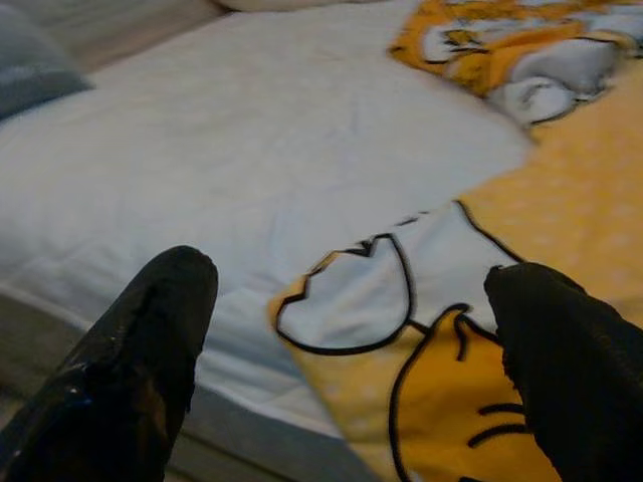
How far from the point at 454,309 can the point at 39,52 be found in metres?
0.991

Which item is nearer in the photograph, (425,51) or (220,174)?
(220,174)

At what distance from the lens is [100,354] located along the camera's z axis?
0.061 metres

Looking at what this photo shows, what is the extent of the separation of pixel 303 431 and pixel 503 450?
0.520ft

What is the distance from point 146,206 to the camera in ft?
1.559

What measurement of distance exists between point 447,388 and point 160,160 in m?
0.466

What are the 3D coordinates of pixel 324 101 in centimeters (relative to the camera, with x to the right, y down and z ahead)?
(0.6, -21.3, 64.1)

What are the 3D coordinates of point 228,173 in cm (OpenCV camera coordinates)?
(-11.2, -8.0, 50.5)

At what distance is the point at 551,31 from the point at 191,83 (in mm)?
635

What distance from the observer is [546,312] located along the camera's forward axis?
0.264ft

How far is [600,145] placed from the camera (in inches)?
13.22

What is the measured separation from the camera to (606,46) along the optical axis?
44.1 centimetres

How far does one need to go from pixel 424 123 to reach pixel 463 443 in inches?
15.38

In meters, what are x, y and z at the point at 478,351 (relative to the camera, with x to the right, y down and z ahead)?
(0.105, 0.075, 0.273)

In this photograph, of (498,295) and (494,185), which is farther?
(494,185)

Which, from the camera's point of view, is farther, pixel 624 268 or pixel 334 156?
pixel 334 156

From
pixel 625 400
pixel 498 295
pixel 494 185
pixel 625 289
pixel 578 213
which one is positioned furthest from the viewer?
pixel 494 185

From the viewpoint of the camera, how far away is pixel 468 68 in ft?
1.854

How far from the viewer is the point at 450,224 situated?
0.333 meters

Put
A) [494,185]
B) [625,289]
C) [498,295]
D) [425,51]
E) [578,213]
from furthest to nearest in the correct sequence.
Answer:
[425,51] > [494,185] > [578,213] > [625,289] > [498,295]

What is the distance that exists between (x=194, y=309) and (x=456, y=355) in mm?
233

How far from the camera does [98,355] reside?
0.199 ft

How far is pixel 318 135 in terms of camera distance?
1.814ft
